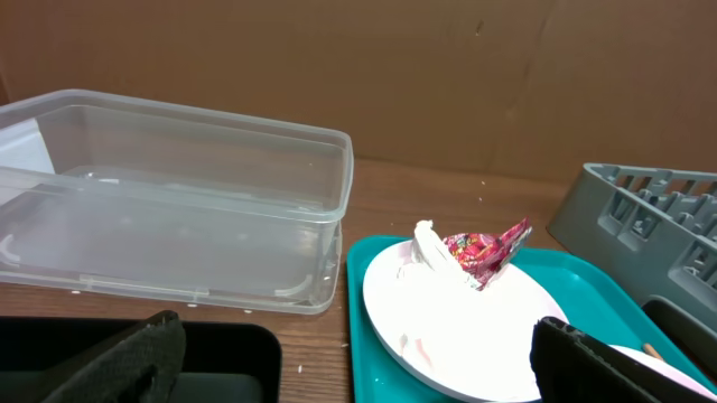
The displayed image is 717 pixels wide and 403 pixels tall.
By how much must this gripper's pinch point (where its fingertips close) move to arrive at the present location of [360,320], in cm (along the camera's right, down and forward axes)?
(0.1, 6.6, 21.1)

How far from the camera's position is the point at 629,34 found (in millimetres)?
551

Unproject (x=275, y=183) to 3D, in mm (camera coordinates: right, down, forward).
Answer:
(-102, -24, 440)

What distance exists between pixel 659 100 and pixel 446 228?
1.544 ft

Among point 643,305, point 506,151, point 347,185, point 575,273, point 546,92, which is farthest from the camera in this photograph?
point 506,151

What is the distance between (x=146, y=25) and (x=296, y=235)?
16.91 inches

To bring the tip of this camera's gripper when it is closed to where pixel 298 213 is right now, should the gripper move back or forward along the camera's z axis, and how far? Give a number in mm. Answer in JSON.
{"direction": "forward", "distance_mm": 160}

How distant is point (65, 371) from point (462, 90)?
59.5 centimetres

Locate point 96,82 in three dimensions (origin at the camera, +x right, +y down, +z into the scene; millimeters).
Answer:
(-387, -177, 531)

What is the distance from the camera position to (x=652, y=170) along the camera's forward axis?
0.503 m

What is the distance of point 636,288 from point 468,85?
0.356 metres

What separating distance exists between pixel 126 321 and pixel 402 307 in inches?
8.10

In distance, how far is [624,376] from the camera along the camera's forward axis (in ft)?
0.211

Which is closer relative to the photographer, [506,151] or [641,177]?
[641,177]

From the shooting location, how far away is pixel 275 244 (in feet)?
0.904

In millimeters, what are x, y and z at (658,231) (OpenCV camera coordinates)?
(314, 30, 378)

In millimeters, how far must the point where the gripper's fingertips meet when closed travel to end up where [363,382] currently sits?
187

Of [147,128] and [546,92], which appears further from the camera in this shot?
[546,92]

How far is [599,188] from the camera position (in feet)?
1.461

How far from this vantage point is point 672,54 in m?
0.573

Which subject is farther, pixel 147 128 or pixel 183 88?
pixel 183 88

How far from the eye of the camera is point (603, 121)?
24.53 inches

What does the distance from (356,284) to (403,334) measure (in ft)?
0.233

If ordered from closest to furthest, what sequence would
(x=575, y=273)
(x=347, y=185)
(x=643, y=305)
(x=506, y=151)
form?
1. (x=347, y=185)
2. (x=643, y=305)
3. (x=575, y=273)
4. (x=506, y=151)

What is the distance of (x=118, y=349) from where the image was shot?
0.070m

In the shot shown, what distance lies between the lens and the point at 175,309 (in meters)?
0.293

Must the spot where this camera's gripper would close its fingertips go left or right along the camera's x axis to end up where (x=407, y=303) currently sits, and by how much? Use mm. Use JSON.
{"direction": "right", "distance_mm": 43}
